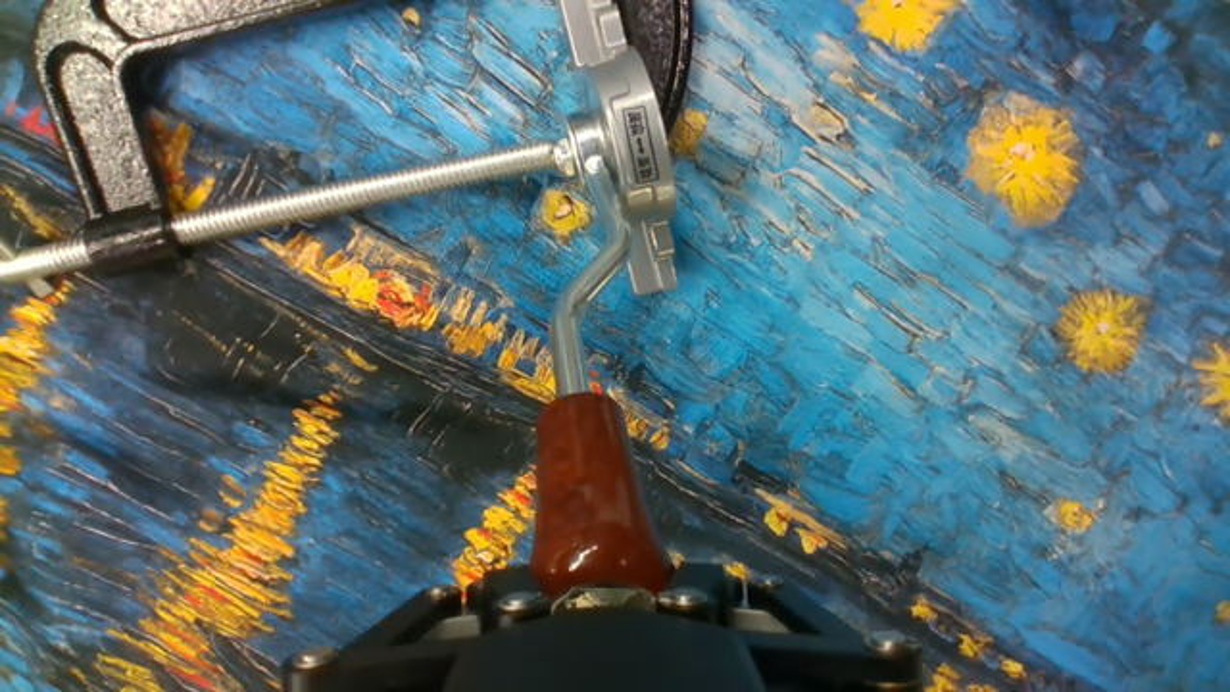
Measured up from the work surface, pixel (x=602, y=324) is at 0.00 m.
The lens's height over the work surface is 0.44 m.
